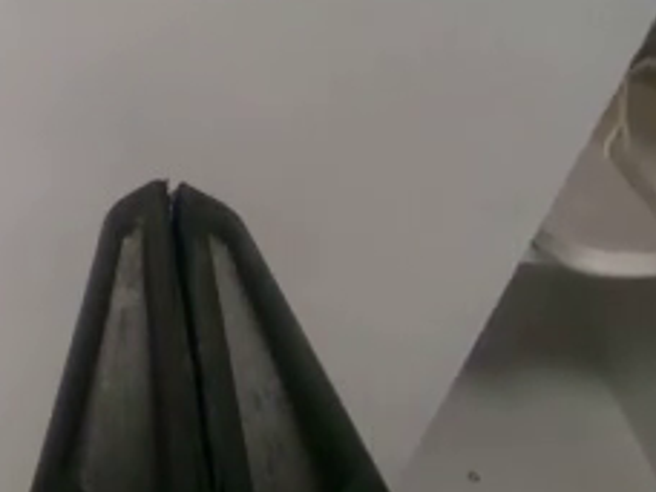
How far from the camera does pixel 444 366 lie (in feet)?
1.441

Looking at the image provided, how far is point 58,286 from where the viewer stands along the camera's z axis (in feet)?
1.141

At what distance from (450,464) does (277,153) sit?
40.1 cm

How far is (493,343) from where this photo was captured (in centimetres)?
77.0

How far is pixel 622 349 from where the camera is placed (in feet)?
2.509

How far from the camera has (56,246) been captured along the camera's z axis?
13.16 inches

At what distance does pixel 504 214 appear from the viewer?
15.20 inches

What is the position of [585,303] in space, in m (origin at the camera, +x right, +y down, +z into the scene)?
(0.193, 0.046, 0.808)

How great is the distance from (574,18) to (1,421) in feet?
0.890

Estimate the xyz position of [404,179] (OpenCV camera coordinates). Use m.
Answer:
(0.025, -0.024, 0.359)

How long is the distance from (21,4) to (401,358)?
0.234 meters

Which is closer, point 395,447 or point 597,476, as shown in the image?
point 395,447

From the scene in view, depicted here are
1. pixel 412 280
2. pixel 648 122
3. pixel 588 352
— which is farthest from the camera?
pixel 588 352

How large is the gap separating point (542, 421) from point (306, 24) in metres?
0.495

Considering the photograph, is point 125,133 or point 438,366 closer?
point 125,133

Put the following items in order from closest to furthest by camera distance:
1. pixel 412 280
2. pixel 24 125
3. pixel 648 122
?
pixel 24 125 < pixel 412 280 < pixel 648 122

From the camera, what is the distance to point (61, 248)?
0.336 metres

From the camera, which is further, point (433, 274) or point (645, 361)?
point (645, 361)

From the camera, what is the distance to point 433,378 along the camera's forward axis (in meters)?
0.444

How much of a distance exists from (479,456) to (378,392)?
27.5 cm

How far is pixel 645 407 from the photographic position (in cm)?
73.6

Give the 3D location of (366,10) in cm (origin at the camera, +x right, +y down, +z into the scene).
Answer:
(1.0, -7.4, 30.7)

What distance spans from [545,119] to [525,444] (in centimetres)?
40.3
